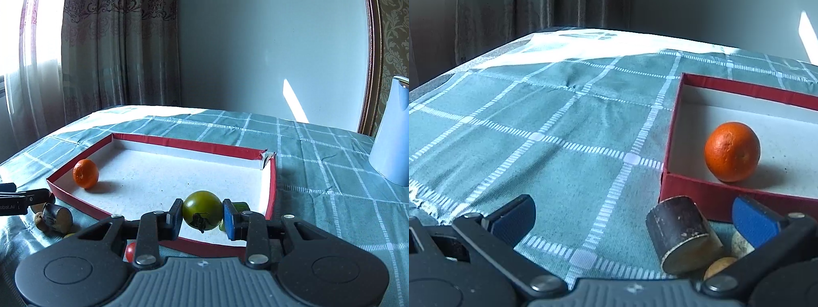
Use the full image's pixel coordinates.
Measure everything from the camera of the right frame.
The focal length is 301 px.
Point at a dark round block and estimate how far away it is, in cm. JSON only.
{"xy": [681, 238], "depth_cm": 14.1}
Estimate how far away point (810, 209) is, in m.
0.163
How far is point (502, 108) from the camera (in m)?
0.307
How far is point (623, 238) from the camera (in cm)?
17.3
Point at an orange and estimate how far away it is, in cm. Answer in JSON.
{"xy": [731, 151], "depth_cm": 20.5}
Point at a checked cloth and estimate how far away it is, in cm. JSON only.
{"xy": [546, 127], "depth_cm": 27.8}
